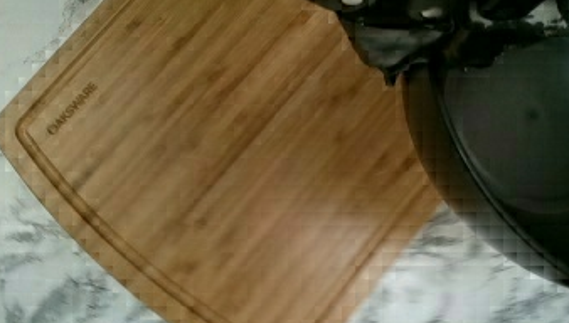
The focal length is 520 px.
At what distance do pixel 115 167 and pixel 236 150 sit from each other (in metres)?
0.09

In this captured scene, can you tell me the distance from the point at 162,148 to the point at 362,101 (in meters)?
0.15

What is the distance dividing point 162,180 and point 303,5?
0.17m

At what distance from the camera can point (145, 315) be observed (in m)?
0.39

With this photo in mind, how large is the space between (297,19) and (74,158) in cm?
19.8

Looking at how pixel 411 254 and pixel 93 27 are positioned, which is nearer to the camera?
pixel 411 254

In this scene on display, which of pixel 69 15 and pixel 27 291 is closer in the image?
pixel 27 291

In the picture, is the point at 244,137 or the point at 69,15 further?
the point at 69,15

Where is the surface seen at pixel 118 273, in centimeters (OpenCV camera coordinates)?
(-11.9, 8.0, 38.1)

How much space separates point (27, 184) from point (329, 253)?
22.7 cm

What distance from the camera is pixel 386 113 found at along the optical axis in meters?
0.39

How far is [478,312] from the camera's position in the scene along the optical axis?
0.38m

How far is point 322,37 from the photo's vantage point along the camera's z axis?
40.1cm

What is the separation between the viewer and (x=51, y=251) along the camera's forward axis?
40.7 cm

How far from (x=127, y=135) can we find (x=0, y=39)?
0.14 m

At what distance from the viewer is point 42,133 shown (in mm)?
401

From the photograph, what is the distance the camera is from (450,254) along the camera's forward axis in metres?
0.39

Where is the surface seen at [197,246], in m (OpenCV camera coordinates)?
(-0.063, 0.062, 0.382)

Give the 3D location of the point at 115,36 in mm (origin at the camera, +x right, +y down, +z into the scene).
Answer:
(-130, -96, 411)

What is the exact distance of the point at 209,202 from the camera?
38.6 centimetres

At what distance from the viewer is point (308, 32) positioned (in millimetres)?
402
